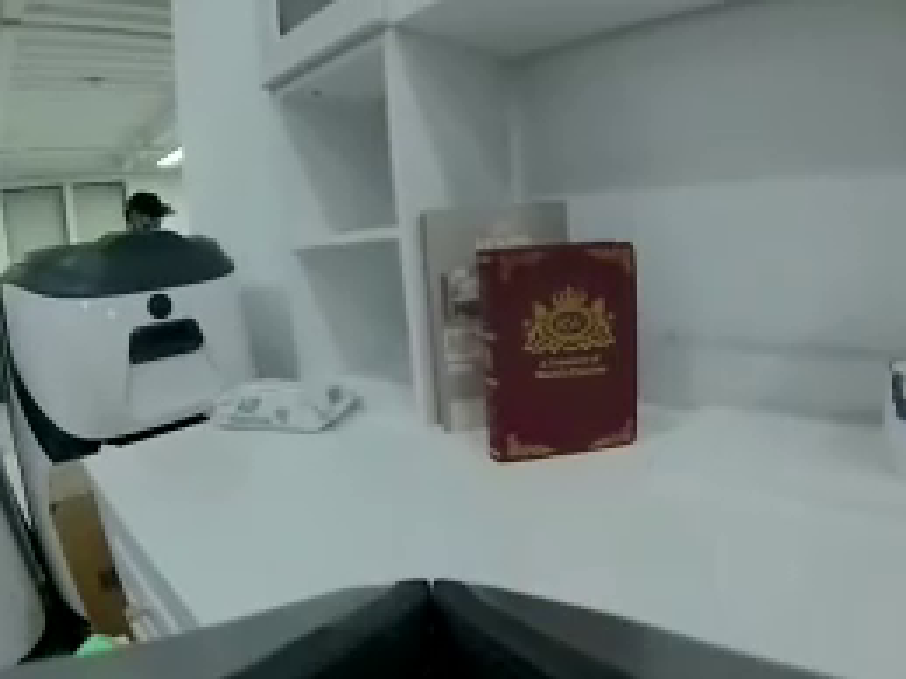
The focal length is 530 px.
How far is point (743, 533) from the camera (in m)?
0.354
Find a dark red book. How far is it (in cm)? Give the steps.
Position in the image: (554, 351)
Opposite edges: (483, 353), (634, 348)
Apparent size = sqrt((634 - 483)^2 + (353 - 348)^2) = 151 px
Real size: about 16.2 cm
Depth = focal length * real size / apparent size = 530 * 16.2 / 151 = 56.9 cm
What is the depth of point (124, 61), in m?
3.241
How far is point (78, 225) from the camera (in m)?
4.368
